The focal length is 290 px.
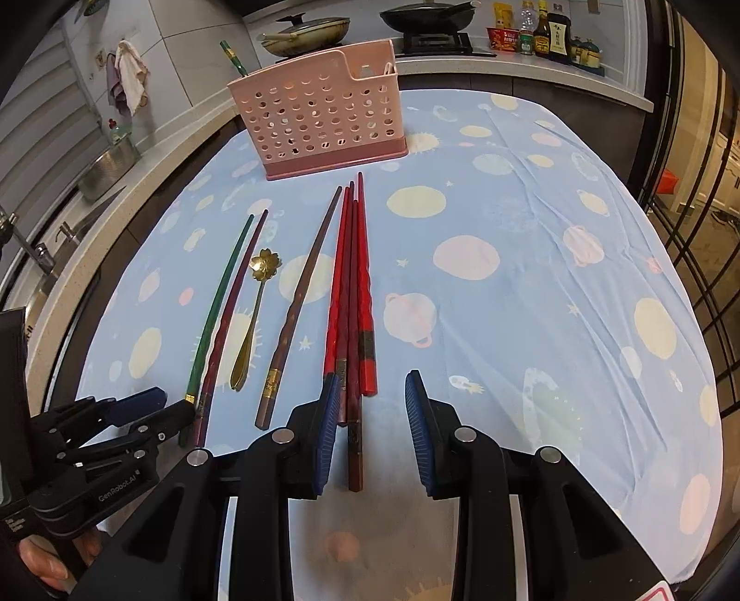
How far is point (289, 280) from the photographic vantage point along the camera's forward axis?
0.221 meters

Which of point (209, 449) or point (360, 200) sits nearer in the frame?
point (209, 449)

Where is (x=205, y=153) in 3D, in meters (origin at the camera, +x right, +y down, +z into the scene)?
(-0.422, -0.399, 0.557)

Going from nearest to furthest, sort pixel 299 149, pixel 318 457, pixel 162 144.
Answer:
pixel 318 457, pixel 299 149, pixel 162 144

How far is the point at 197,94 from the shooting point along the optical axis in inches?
23.49

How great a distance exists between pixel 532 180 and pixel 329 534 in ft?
1.127

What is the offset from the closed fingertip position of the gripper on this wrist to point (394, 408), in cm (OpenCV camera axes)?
(1.2, 1.8, 2.4)

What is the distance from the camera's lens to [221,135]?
1.986ft

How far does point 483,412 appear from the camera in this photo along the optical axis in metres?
0.142

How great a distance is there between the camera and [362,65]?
9.80 inches

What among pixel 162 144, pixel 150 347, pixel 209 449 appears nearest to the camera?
pixel 209 449

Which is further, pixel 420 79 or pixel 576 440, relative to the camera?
pixel 420 79

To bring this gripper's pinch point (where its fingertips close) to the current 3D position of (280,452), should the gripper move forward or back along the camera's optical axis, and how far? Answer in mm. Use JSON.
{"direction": "back", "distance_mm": 59}

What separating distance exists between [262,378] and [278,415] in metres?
0.030

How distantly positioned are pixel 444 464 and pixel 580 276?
0.613 feet

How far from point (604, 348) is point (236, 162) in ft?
1.774

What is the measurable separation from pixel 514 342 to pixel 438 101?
452mm

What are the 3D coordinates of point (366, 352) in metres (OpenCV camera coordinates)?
(-0.003, 0.025, 0.171)

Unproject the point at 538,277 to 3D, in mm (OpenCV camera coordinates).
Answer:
(120, -24, 181)

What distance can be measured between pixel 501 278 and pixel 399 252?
7.9 cm

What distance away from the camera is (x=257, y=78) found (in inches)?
8.24

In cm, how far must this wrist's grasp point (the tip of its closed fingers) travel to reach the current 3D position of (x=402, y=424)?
3.5

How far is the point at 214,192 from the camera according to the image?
13.87 inches

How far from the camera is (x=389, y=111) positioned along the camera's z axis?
262 millimetres

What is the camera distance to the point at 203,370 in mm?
188

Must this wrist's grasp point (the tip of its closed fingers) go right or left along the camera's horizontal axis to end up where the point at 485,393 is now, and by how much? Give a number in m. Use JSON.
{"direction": "right", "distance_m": 0.063}

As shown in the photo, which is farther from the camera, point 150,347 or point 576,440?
point 150,347
